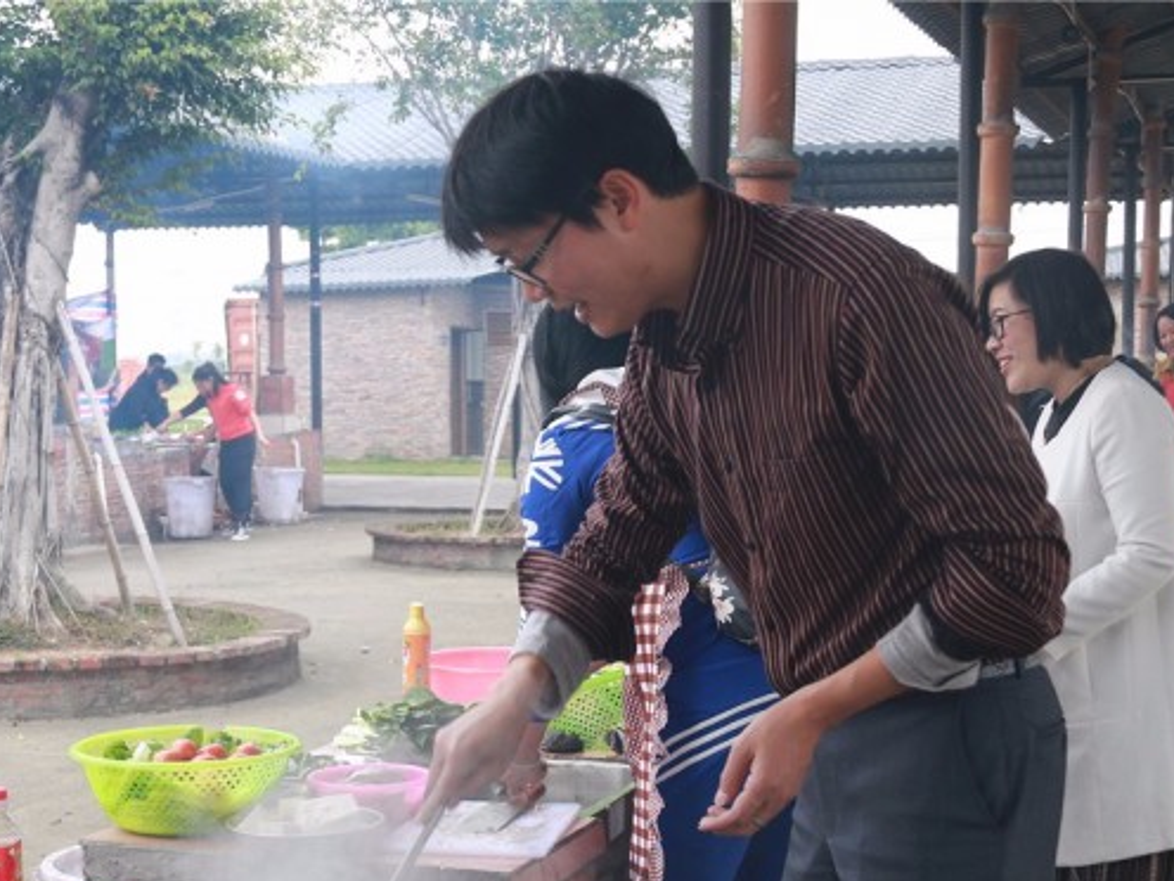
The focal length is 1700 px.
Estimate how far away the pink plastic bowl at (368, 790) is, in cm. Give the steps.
Edges: (309, 773), (422, 801)
Physical span ≈ 22.3 cm
Apparent span = √((422 - 309)² + (801 - 773)²) = 116 px
Depth = focal length × physical span / apparent span = 1700 × 22.3 / 116 = 326.8 cm
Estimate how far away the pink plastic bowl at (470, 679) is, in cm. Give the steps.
Edges: (429, 668), (506, 668)
Physical span ≈ 19.7 cm
Apparent span = 506 - 429 = 77 px
Depth = focal length × physical span / apparent span = 1700 × 19.7 / 77 = 434.9 cm
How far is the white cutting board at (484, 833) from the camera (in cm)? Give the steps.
Edges: (396, 831), (568, 833)
Physical span ≈ 32.3 cm
Apparent span = √((568 - 396)² + (833 - 831)²) = 172 px
Depth = focal length × physical span / apparent span = 1700 × 32.3 / 172 = 319.2 cm
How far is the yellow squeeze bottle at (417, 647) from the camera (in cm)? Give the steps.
Edges: (417, 602), (417, 689)
Physical span ≈ 21.0 cm
Apparent span = 689 - 602 = 87 px
Depth = focal length × physical span / apparent span = 1700 × 21.0 / 87 = 410.3 cm
